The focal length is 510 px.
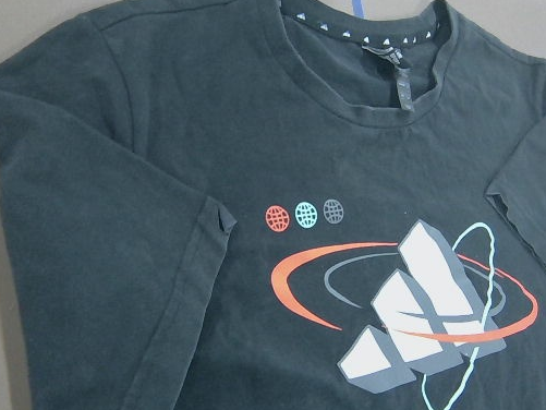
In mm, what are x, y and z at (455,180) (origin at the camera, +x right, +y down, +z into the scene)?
(153, -20, 427)

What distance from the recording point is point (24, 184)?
0.844 feet

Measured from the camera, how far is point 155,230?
0.286 metres

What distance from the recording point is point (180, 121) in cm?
31.6

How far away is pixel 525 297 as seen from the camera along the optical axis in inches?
17.15

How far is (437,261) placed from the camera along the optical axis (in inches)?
15.54

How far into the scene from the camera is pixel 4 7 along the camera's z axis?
0.285 meters

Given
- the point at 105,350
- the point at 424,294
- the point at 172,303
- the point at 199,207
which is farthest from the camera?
the point at 424,294

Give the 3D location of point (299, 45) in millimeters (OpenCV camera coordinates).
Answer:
(19, -117, 375)

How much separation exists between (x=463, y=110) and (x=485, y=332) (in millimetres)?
192

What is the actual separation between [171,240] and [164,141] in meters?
0.062

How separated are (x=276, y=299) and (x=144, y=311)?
8.6cm

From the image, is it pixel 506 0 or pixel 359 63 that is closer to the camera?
pixel 359 63

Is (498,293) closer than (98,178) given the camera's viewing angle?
No

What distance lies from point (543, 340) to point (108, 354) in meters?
0.365

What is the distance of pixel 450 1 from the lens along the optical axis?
48.4cm

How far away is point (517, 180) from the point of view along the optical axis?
1.514ft

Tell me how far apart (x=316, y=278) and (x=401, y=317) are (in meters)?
0.077

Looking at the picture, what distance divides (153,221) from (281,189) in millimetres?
92

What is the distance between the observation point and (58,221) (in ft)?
0.858

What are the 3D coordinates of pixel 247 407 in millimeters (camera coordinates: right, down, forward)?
(-15, 117, 290)

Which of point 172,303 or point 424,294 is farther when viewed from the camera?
point 424,294

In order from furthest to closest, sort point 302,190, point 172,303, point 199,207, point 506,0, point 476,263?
point 506,0, point 476,263, point 302,190, point 199,207, point 172,303
